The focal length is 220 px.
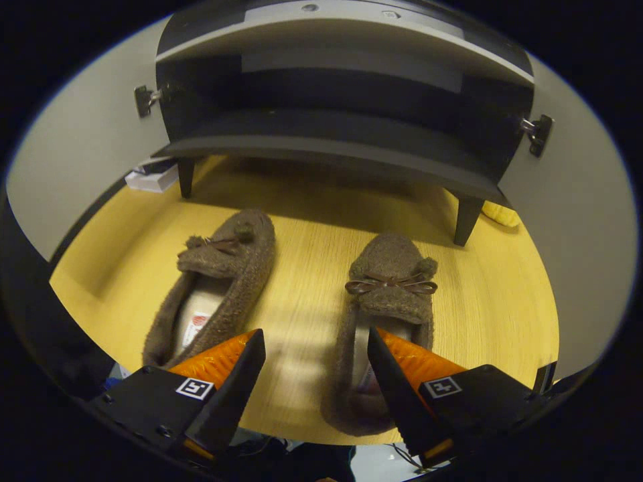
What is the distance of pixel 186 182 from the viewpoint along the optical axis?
29.0 centimetres

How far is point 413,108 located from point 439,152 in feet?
0.682

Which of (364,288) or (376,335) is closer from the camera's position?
(376,335)

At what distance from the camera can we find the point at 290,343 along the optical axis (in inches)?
7.20

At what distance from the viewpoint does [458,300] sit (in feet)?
0.728

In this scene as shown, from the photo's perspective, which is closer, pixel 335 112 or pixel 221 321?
pixel 221 321

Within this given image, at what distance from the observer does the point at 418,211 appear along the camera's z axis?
0.332m

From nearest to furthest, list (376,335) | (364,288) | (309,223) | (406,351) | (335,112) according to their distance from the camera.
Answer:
(406,351) < (376,335) < (364,288) < (309,223) < (335,112)

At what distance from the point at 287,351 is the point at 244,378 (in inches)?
3.77

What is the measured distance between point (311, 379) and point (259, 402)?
5.7 cm

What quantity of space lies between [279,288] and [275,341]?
6.6cm

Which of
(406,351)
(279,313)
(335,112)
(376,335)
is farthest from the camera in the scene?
(335,112)

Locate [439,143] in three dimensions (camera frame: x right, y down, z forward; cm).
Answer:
(19.1, -17.9, 27.5)

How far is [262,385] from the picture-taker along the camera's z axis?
14.8 cm

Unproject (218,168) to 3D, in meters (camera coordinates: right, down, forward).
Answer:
(-0.211, -0.171, 0.380)

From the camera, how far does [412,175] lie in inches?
7.95

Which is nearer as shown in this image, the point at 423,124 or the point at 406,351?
the point at 406,351

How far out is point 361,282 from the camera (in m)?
0.170

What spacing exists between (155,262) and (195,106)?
28.5 cm

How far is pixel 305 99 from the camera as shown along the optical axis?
37.0 centimetres

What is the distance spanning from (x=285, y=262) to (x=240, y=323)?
10.4 cm

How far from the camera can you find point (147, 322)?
16.6 cm

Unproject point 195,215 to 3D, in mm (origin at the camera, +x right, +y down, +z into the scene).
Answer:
(-191, -45, 285)
